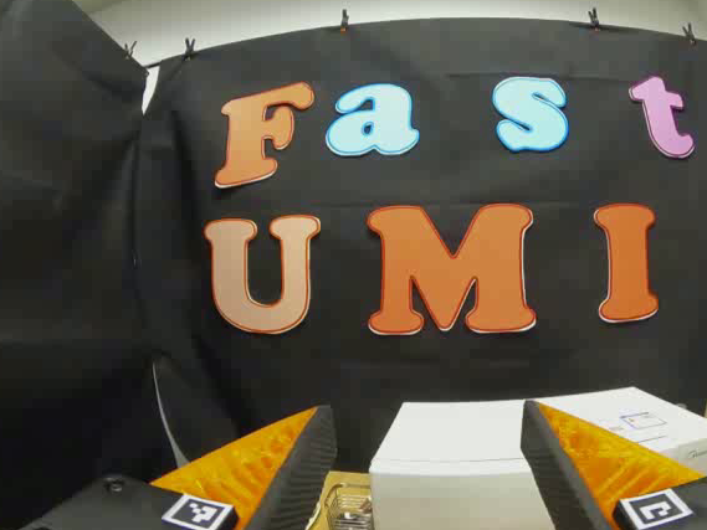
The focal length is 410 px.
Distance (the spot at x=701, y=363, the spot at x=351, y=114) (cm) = 109.3
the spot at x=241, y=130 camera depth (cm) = 100.2
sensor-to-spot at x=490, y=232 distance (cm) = 81.9
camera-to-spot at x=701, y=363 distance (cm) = 60.2
